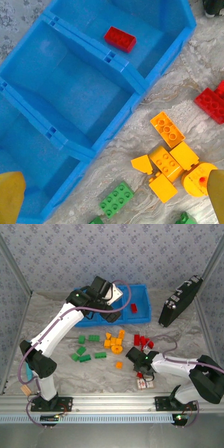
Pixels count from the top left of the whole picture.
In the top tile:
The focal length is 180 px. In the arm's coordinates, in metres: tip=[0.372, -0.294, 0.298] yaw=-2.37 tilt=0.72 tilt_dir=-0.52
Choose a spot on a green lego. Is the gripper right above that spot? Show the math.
Green lego: at (117, 200)
Spot straight below the gripper: (148, 164)
Offset right in the image: about -0.061 m
Offset up in the image: about -0.064 m
Image right, in the arm's axes = (cos(yaw), sin(yaw)) = (cos(-2.37), sin(-2.37)) = (-0.717, -0.697)
Image up, in the arm's axes = (-sin(yaw), cos(yaw)) = (0.697, -0.717)
Move = offset right * image right + offset up * image up = -0.061 * (-0.717, -0.697) + (-0.064) * (0.697, -0.717) = (-0.001, 0.088) m
Goal = tip + move = (0.372, -0.294) + (-0.001, 0.088) = (0.371, -0.206) m
Distance to move = sqrt((-0.001)^2 + 0.088^2) = 0.088 m
Lined up (within 0.02 m)? 0.088 >= 0.02, so no
